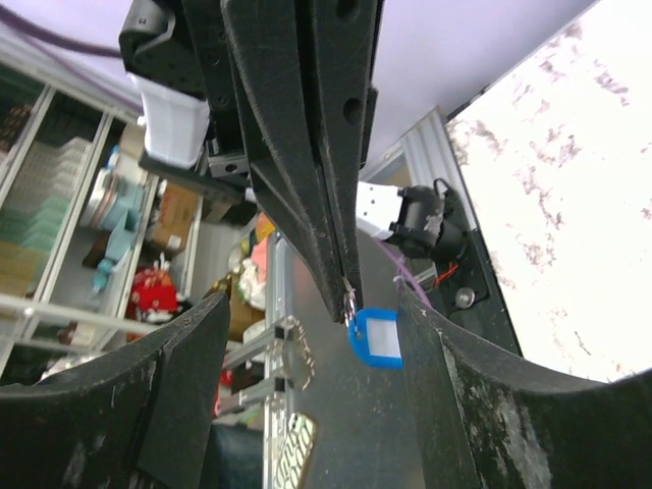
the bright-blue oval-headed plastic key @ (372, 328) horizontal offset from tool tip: 1 in to the right
